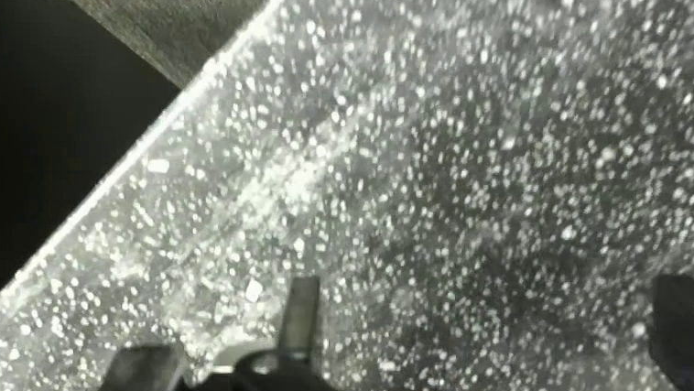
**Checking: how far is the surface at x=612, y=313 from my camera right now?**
21 cm

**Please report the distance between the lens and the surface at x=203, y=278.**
21 cm

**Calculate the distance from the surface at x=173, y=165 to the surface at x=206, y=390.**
10 cm

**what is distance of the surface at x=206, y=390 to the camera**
11 cm

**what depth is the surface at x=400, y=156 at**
21 cm

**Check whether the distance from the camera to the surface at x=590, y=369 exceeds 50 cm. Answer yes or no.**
No

